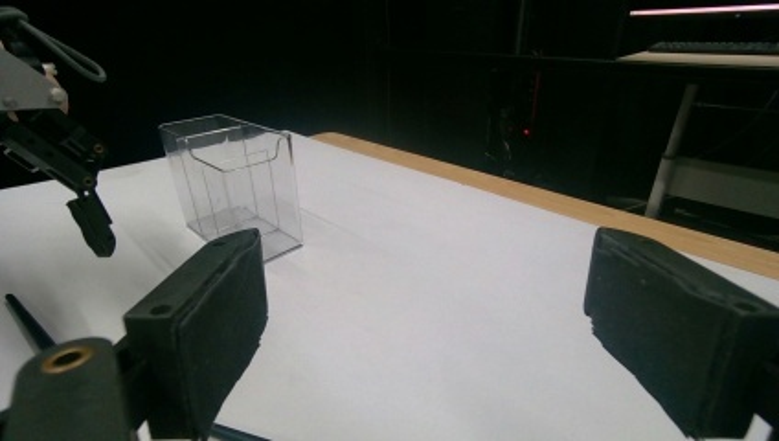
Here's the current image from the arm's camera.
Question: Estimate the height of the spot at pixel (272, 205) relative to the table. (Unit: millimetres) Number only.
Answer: 49

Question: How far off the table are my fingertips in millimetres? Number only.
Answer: 126

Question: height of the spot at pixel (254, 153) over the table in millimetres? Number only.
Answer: 75

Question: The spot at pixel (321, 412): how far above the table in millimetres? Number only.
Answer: 0

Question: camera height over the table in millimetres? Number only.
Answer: 181

